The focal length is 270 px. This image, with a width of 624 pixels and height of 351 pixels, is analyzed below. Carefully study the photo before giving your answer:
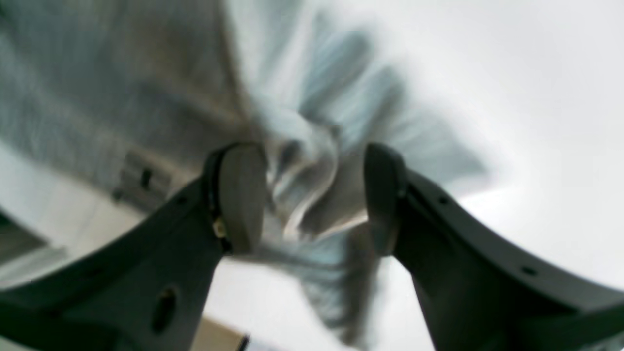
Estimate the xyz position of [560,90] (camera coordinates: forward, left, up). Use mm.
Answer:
(146, -138, 47)

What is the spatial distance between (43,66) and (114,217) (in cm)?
10.5

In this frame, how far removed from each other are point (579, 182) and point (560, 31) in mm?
88

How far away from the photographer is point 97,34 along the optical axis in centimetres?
14.8

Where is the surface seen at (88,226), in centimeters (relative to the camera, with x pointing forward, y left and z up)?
(19.6, 16.6, -3.7)

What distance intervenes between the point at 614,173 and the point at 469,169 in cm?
8.7

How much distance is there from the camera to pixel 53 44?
0.526 feet

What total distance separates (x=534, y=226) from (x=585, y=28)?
113 mm

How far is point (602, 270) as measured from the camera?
0.168 metres

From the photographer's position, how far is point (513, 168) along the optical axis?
0.160 metres

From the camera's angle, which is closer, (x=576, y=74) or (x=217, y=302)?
(x=576, y=74)

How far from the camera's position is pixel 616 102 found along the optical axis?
5.75 inches

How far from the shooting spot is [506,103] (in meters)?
0.150

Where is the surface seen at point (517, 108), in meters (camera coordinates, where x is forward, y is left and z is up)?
(0.150, -0.116, 0.038)

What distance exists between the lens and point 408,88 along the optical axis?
0.150m

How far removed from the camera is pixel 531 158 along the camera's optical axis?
15.8cm

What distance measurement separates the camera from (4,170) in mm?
195

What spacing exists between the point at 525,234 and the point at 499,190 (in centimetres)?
3.5

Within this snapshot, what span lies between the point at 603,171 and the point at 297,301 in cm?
21.1

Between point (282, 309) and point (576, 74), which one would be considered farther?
point (282, 309)
